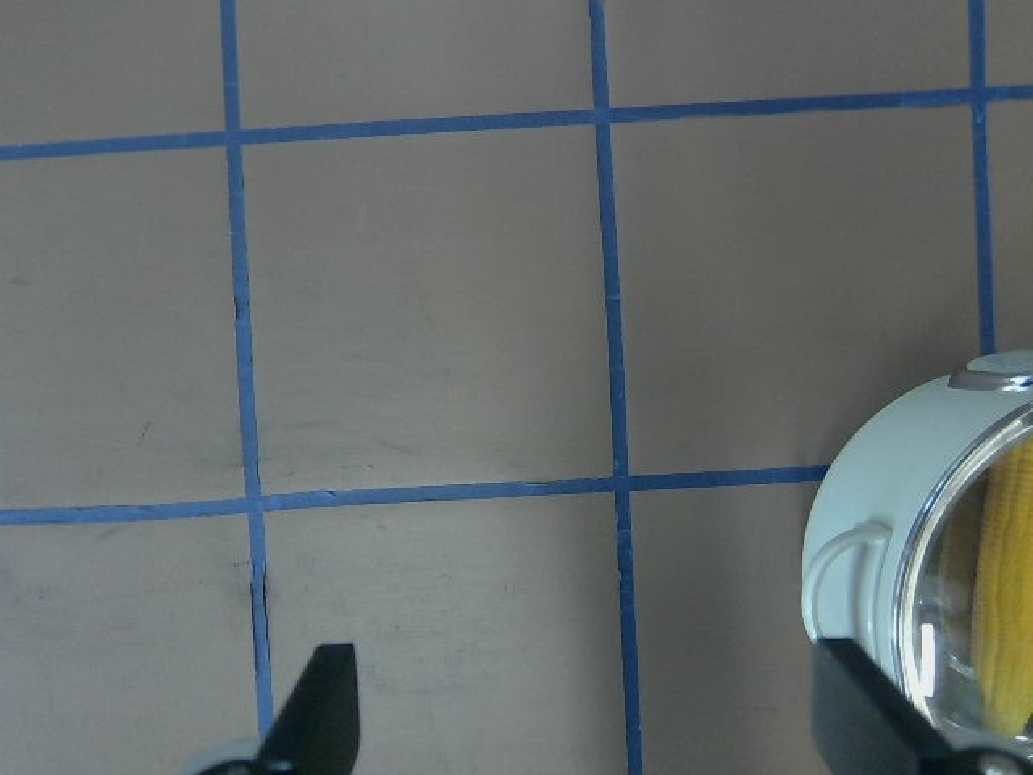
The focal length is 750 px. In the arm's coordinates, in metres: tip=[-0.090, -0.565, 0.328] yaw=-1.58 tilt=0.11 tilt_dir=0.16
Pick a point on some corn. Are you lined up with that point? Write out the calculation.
Corn: pixel (1003, 609)
Going straight down, the gripper lands at: (549, 477)
Error right in the picture ≈ 0.248 m
Error up in the picture ≈ -0.067 m
Picture right, in the arm's axes = (cos(yaw), sin(yaw)) = (cos(-1.58), sin(-1.58)) = (-0.009, -1.000)
Picture up, in the arm's axes = (-sin(yaw), cos(yaw)) = (1.000, -0.009)
Move = error right × picture right + error up × picture up = 0.248 × (-0.009, -1.000) + (-0.067) × (1.000, -0.009) = (-0.069, -0.247) m
Target = tip + move = (-0.090, -0.565) + (-0.069, -0.247) = (-0.159, -0.812) m
Length of the move = √((-0.069)² + (-0.247)²) = 0.256 m
Lined up (within 0.02 m)? 0.256 ≥ 0.02, so no
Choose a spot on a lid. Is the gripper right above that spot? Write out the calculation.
Lid: pixel (962, 617)
Going straight down, the gripper lands at: (549, 477)
Error right in the picture ≈ 0.239 m
Error up in the picture ≈ -0.079 m
Picture right, in the arm's axes = (cos(yaw), sin(yaw)) = (cos(-1.58), sin(-1.58)) = (-0.009, -1.000)
Picture up, in the arm's axes = (-sin(yaw), cos(yaw)) = (1.000, -0.009)
Move = error right × picture right + error up × picture up = 0.239 × (-0.009, -1.000) + (-0.079) × (1.000, -0.009) = (-0.081, -0.238) m
Target = tip + move = (-0.090, -0.565) + (-0.081, -0.238) = (-0.171, -0.803) m
Length of the move = √((-0.081)² + (-0.238)²) = 0.251 m
Lined up (within 0.02 m)? 0.251 ≥ 0.02, so no
